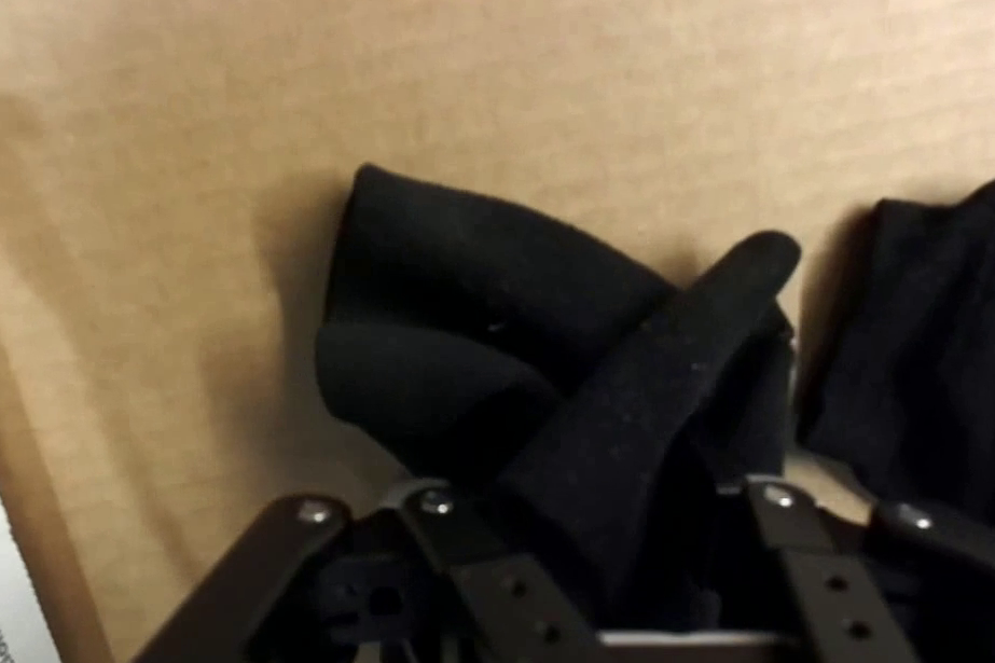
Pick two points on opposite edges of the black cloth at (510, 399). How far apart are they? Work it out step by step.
Real span ≈ 9.4 cm
Opposite edges: (315, 367), (784, 444)
Span in the image = sqrt((784 - 315)^2 + (444 - 367)^2) = 475 px
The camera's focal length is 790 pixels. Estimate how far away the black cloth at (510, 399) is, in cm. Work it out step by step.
Distance = focal length * real span / span in the image = 790 * 9.4 / 475 = 15.6 cm
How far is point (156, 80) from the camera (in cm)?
15.3
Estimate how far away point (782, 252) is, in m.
0.153
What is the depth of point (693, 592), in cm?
13.6
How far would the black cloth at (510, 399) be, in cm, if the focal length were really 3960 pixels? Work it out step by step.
Distance = focal length * real span / span in the image = 3960 * 9.4 / 475 = 78.4 cm
